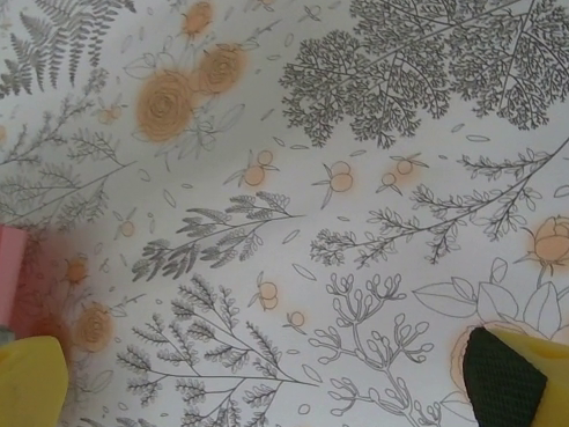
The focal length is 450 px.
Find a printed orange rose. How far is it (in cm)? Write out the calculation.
Position in the image: (93, 328)
Edges: (84, 349), (105, 306)
Size in pixels = √((105 - 84)² + (349 - 306)²) = 48 px
Real size ≈ 3.0 cm
Distance = focal length × real size / size in pixels = 450 × 3.0 / 48 = 28.1 cm
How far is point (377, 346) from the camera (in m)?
0.20
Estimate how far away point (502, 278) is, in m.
0.19
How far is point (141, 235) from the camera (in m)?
0.27
